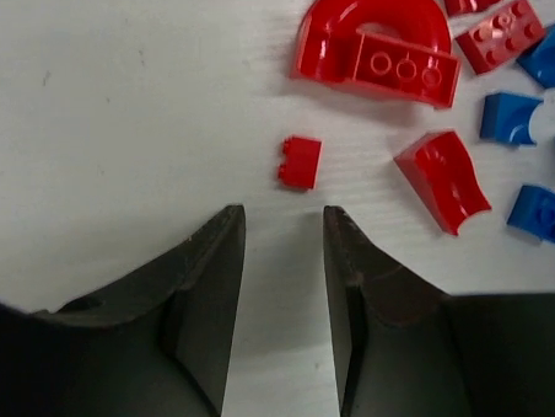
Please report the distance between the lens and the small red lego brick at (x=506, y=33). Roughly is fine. 16 cm.
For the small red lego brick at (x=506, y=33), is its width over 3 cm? No.
